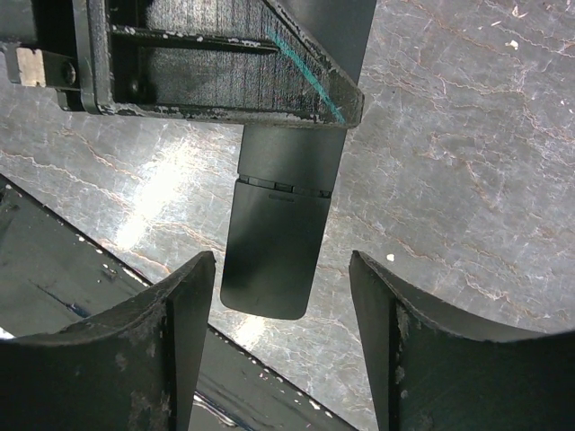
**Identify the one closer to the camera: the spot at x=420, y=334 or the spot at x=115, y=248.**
the spot at x=420, y=334

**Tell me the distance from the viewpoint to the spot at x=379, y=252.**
31 centimetres

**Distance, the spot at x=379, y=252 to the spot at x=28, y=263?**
31 centimetres

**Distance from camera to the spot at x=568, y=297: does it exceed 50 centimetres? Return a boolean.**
false

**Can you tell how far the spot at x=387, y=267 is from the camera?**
31 centimetres

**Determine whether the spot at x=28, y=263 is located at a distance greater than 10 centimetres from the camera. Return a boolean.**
true

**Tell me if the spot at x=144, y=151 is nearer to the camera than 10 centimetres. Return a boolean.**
false

